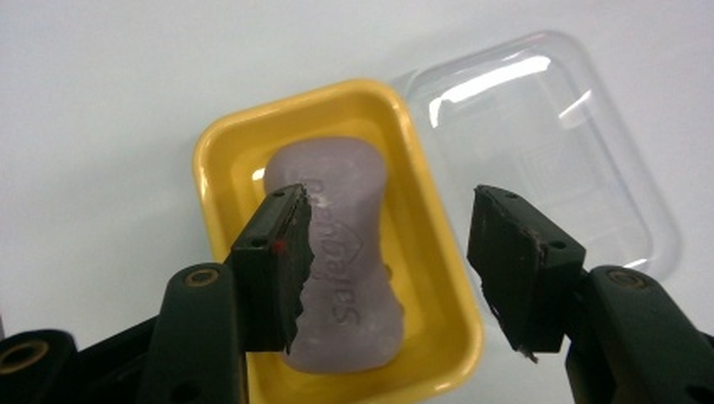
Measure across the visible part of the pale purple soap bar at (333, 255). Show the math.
True size ~ 9.1 cm
Edge pixels: (320, 139), (347, 373)
Apparent size = sqrt((347 - 320)**2 + (373 - 139)**2) = 236 px
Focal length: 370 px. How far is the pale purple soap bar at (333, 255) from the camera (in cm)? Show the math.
Depth = focal length * true size / apparent size = 370 * 9.1 / 236 = 14.3 cm
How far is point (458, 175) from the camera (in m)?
0.182
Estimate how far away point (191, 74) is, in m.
0.193
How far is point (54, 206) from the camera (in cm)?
18.2
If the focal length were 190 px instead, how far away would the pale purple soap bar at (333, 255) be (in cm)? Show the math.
Depth = focal length * true size / apparent size = 190 * 9.1 / 236 = 7.3 cm
